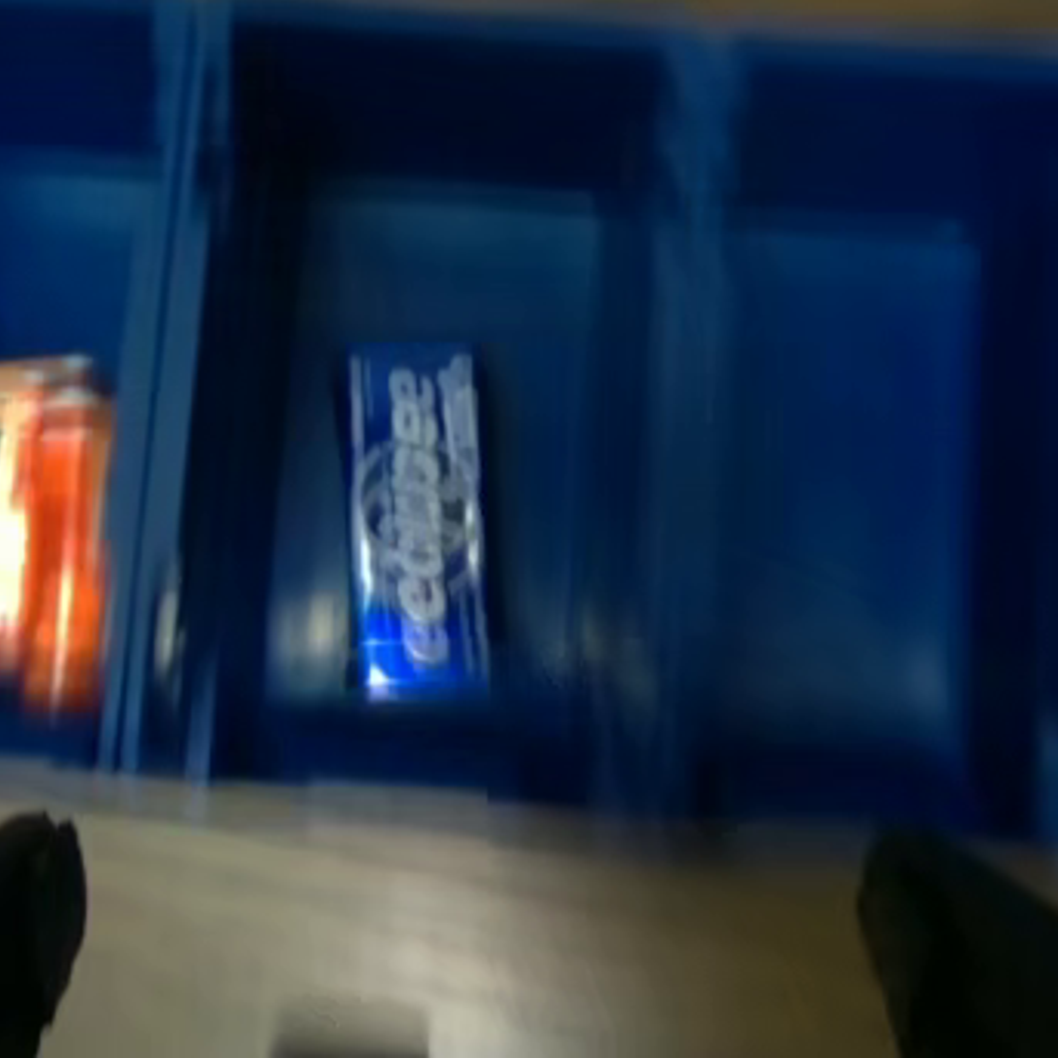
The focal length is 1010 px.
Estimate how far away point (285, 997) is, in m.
0.256
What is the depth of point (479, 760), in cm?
24.5
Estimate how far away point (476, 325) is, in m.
0.270
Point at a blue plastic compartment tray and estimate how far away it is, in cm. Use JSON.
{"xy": [806, 260], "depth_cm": 27.3}
